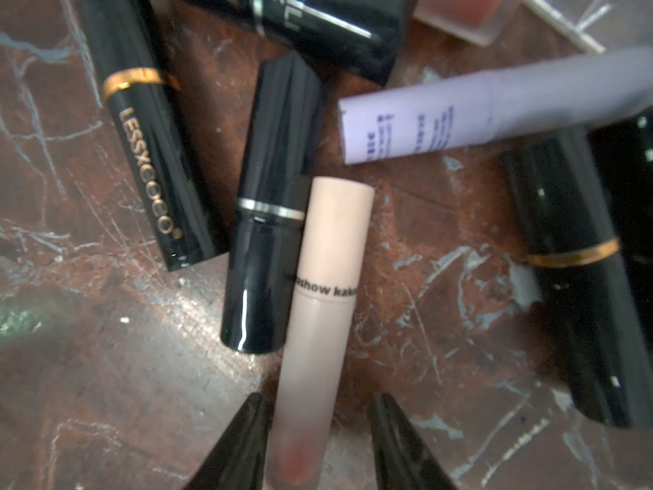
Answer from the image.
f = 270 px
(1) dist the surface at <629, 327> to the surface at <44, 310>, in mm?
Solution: Somewhere around 184 millimetres.
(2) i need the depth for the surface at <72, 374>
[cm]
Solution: Roughly 9.9 centimetres.
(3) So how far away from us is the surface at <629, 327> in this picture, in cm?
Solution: Maybe 7.5 centimetres.
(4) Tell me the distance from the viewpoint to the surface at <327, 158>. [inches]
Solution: Somewhere near 3.5 inches.
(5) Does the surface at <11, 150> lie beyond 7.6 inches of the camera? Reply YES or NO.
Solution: NO
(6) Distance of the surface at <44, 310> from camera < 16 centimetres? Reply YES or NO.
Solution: YES
